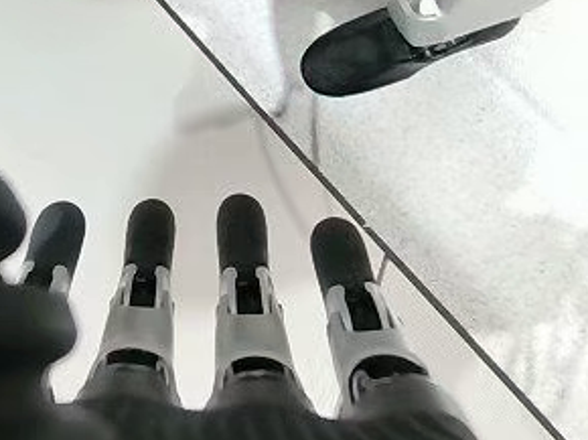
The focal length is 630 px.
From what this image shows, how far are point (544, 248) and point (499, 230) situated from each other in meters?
0.034

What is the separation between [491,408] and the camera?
48.5 cm

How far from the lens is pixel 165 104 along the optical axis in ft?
1.266

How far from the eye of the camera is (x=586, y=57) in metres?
0.557

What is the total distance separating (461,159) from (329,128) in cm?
11.3

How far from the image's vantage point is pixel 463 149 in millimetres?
594

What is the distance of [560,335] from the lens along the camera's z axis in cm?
61.5

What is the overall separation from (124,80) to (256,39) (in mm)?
258

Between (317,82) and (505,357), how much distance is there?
28.1 centimetres

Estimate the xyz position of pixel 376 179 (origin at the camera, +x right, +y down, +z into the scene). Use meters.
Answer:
(0.073, -0.039, 0.610)

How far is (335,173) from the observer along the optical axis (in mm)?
614

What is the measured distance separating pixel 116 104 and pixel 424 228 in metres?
0.353

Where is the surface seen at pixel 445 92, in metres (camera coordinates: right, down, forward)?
(0.130, -0.114, 0.585)

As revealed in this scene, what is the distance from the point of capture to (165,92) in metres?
0.397

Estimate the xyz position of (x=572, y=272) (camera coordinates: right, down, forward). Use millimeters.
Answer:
(220, 35, 602)

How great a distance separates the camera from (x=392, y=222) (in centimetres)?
61.6

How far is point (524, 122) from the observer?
58.0 centimetres
